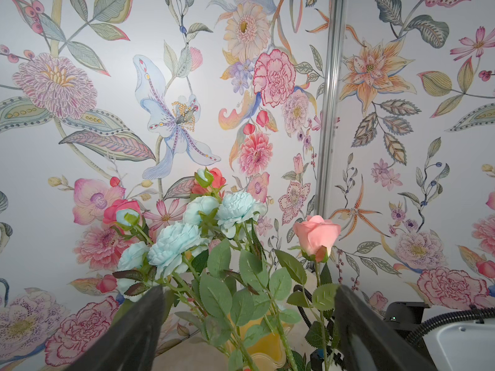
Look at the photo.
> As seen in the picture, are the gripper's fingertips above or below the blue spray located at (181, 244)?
Below.
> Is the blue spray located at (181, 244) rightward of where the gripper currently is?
No.
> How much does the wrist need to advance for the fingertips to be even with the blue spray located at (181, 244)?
133 mm.
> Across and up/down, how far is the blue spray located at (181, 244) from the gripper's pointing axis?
Left: 85 mm / down: 93 mm.
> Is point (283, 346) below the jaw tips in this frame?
Yes.
